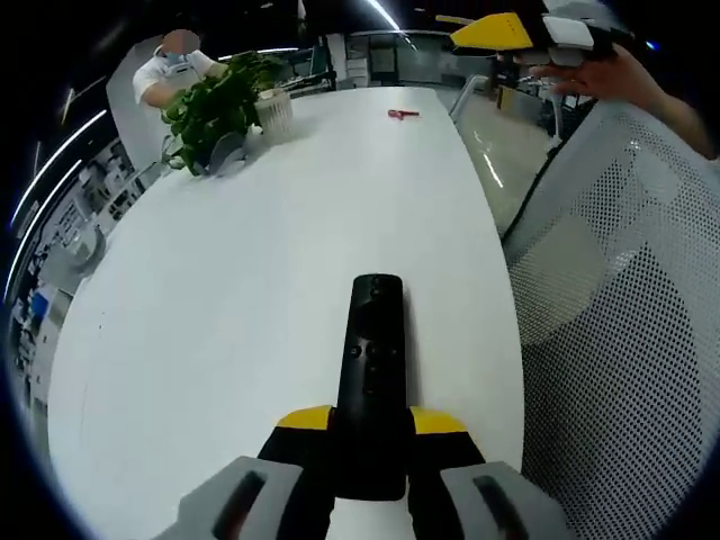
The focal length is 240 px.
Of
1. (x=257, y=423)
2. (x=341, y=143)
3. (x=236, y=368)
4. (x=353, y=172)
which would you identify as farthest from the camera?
(x=341, y=143)

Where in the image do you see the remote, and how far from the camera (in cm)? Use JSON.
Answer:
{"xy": [372, 370], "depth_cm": 11.1}

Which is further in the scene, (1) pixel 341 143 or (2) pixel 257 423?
(1) pixel 341 143

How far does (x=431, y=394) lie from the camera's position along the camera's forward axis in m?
0.141

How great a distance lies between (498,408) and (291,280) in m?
0.197

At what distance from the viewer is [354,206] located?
264 millimetres

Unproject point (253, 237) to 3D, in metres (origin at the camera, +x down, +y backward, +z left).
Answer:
(-0.057, -0.252, 0.139)

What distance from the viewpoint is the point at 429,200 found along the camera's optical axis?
0.259 m

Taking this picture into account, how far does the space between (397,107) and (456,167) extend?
18.15 inches

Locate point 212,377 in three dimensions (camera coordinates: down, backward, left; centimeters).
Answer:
(7.7, -15.7, 13.5)

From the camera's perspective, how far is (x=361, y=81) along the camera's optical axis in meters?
3.619

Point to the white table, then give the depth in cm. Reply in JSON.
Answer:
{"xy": [259, 249], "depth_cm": 23.9}

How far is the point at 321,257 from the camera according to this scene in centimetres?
22.2

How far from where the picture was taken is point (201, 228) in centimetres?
28.7

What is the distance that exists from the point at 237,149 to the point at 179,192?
0.210 meters

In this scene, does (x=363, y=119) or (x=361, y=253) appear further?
(x=363, y=119)

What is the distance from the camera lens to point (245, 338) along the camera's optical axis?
17.7 centimetres

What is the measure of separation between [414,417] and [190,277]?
0.935ft

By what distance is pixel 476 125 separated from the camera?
2.456m
